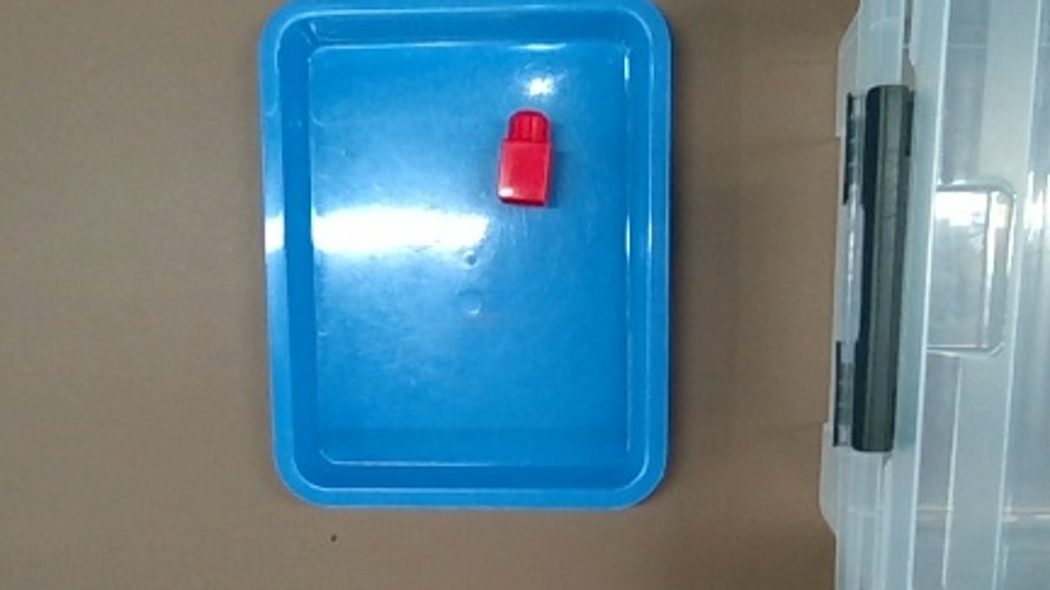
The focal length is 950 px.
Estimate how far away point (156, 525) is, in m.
0.670
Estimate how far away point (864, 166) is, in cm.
46.1
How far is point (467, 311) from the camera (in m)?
0.642
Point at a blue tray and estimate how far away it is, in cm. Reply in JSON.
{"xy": [467, 343], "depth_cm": 64.5}
